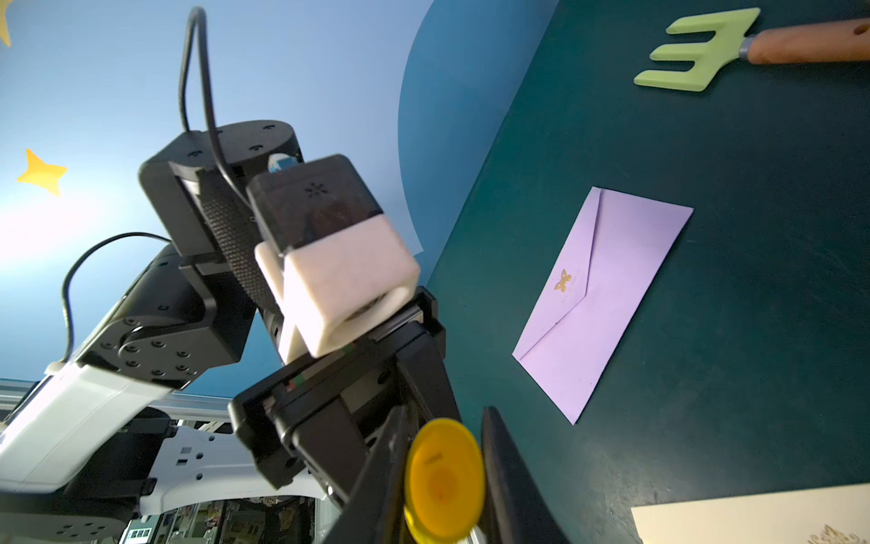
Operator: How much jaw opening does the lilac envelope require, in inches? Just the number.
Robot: 4.0
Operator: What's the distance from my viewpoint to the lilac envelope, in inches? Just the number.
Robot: 12.5
